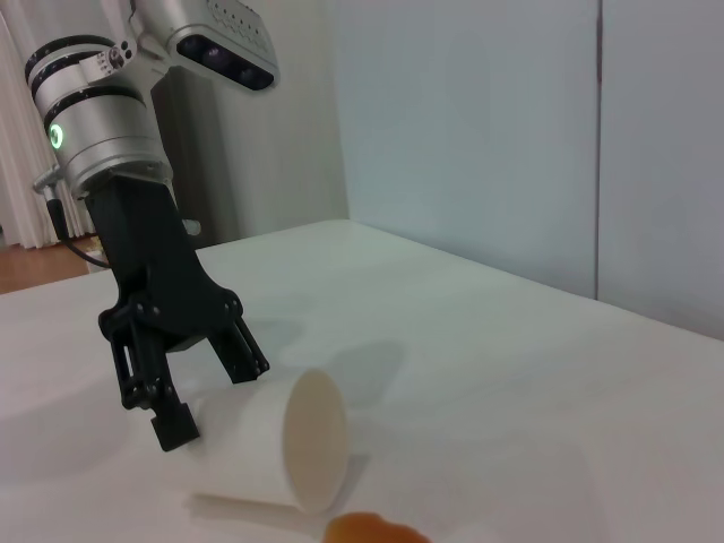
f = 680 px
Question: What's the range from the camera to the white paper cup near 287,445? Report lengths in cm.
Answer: It's about 32.1 cm away.

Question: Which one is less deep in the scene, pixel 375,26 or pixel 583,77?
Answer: Pixel 583,77, by the look of it.

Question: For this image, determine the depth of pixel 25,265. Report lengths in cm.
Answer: Estimated at 302.7 cm.

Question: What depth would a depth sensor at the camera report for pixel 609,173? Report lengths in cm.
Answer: Looks like 53.0 cm.

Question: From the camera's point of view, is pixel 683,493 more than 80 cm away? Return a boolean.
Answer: False

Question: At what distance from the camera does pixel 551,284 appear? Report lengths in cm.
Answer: Approximately 61.9 cm.

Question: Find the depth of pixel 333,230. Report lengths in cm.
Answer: Roughly 87.4 cm from the viewpoint.

